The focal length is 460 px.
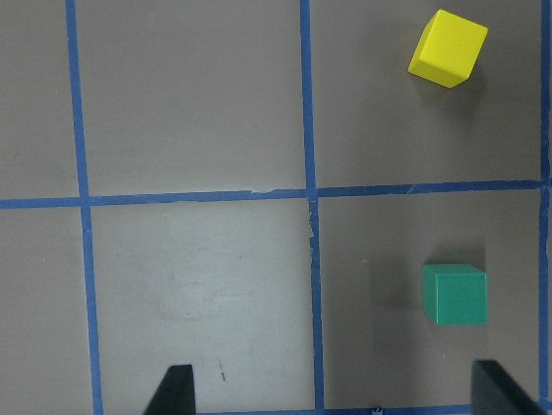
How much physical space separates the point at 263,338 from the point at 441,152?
27.1cm

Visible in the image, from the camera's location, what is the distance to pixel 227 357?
0.493 metres

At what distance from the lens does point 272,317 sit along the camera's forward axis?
19.19 inches

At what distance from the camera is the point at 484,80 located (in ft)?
1.505

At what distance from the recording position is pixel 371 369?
0.485m

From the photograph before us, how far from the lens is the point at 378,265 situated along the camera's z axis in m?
0.477

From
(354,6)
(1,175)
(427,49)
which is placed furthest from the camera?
(1,175)

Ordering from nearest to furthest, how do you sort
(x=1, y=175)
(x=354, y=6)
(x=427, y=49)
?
1. (x=427, y=49)
2. (x=354, y=6)
3. (x=1, y=175)

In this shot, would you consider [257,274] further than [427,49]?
Yes

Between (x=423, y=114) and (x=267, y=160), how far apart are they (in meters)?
0.168

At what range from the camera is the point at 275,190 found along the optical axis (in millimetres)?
478

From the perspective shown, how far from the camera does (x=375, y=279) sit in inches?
18.85

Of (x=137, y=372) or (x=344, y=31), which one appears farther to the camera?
(x=137, y=372)

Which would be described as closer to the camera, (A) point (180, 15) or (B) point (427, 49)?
(B) point (427, 49)

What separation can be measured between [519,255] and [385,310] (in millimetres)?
151

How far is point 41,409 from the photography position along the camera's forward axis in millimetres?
508

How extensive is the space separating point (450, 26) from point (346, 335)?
319mm

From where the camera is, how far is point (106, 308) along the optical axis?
496mm

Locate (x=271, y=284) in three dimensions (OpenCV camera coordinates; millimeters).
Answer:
(-5, 82, 485)

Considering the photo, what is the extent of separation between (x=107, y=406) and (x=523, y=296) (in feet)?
1.518

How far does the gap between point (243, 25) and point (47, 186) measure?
26.5 centimetres

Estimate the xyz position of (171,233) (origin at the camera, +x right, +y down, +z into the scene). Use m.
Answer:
(-0.110, 0.027, 0.486)

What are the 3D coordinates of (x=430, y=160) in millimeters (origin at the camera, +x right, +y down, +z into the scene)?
(160, -49, 467)
